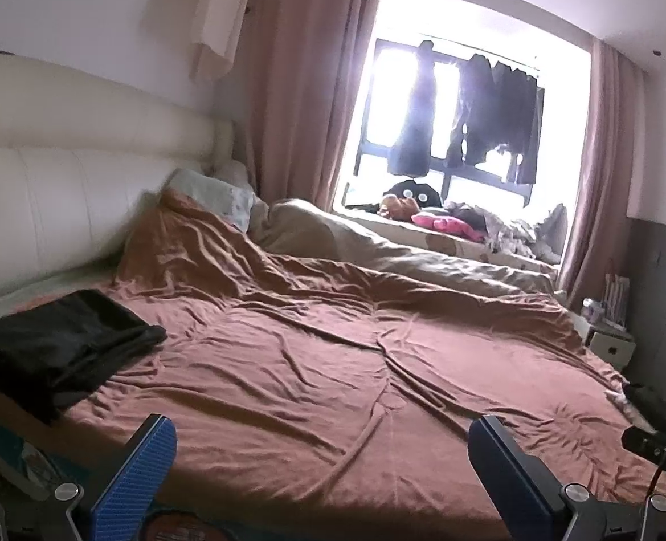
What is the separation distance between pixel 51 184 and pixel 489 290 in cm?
162.8

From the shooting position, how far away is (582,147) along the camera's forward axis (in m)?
1.745

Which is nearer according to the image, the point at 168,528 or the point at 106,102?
the point at 168,528

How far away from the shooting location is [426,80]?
217.9cm

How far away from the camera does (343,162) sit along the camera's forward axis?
1.969m

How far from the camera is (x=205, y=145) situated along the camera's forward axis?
171.8cm

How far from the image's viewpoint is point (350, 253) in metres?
1.497

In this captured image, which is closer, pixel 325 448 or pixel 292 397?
pixel 325 448

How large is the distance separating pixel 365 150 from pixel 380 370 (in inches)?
81.24

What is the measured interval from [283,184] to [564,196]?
195.4 centimetres

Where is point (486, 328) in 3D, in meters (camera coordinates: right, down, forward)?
(0.543, 0.193, 1.142)

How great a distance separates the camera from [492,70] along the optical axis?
2118mm

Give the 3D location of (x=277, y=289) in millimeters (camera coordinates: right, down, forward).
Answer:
(-178, 61, 1109)

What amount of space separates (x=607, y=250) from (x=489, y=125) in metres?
1.178

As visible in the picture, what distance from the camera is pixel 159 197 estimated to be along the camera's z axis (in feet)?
4.153

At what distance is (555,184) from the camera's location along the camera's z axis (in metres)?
2.203

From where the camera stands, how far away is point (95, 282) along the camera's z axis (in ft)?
2.840

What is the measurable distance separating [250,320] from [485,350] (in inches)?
26.15

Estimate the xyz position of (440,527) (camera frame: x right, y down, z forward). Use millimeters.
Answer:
(135, 302, 323)

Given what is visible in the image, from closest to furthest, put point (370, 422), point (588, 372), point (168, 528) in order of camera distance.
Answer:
point (168, 528) < point (370, 422) < point (588, 372)

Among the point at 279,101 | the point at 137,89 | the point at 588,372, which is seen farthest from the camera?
the point at 279,101

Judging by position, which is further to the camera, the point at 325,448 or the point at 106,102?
the point at 106,102

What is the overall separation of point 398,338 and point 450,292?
0.404 metres
